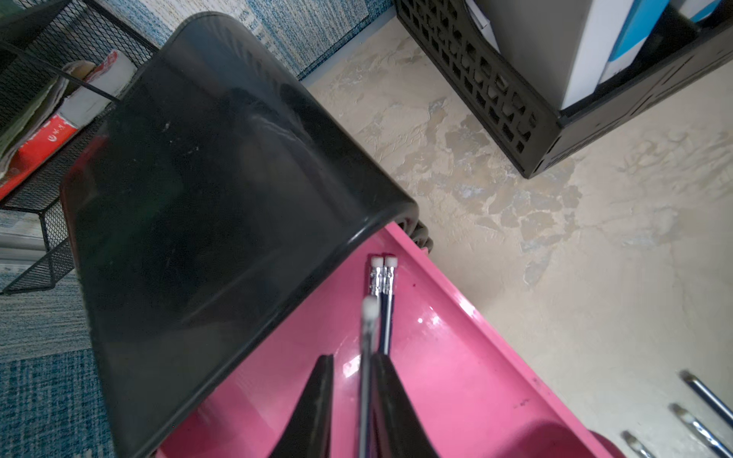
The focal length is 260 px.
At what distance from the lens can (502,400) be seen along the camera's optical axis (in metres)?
0.136

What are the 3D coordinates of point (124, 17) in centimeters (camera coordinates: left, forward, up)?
(23.5, 26.1, 19.7)

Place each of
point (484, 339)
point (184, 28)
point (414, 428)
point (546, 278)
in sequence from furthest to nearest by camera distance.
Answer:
point (546, 278), point (184, 28), point (484, 339), point (414, 428)

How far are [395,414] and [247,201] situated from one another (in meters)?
0.100

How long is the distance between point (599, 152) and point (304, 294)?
278mm

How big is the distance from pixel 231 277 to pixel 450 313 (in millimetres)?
108

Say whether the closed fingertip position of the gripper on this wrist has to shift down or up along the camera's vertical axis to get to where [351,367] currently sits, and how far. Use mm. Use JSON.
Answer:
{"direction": "down", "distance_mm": 25}

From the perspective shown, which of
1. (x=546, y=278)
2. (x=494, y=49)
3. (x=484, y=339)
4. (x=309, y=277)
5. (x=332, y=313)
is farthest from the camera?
(x=546, y=278)

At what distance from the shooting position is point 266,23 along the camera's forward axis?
0.319 meters

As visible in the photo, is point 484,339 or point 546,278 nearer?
point 484,339

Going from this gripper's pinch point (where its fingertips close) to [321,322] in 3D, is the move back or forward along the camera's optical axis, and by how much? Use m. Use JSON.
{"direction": "forward", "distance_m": 0.050}

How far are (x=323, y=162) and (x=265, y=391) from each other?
12.8cm

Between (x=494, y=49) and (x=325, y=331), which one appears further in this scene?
(x=494, y=49)

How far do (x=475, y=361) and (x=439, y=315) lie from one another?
2.9 centimetres

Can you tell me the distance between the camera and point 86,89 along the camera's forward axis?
199 millimetres

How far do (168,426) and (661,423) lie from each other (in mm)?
311

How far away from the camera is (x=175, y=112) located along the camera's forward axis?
15.2cm

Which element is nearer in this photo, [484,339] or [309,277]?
[309,277]

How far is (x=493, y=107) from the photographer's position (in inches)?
9.03

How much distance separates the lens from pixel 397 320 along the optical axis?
0.139 meters

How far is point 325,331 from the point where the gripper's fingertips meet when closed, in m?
0.054

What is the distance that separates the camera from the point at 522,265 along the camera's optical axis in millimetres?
229

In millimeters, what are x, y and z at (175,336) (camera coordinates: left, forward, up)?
(84, 120, -50)

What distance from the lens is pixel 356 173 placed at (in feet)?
0.366

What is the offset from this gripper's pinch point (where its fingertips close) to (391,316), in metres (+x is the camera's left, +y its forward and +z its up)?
(-0.018, 0.037, 0.006)

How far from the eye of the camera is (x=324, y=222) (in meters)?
0.106

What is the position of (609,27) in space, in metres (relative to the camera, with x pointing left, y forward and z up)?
(-0.118, 0.119, 0.085)
